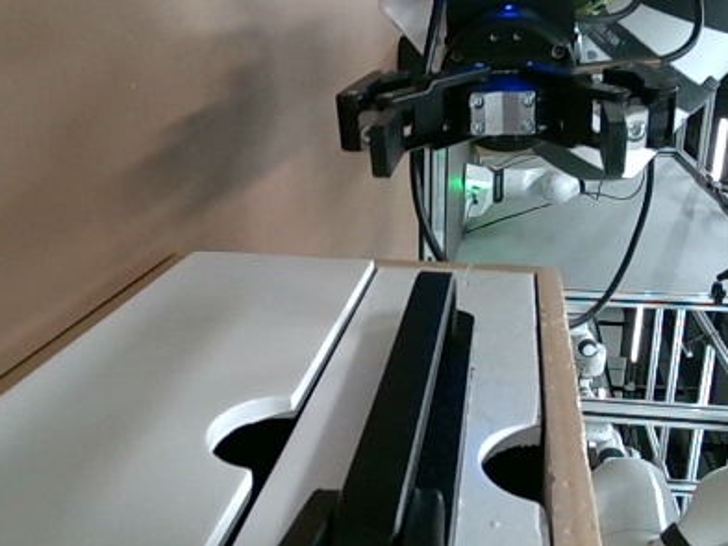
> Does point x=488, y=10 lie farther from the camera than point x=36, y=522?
Yes.
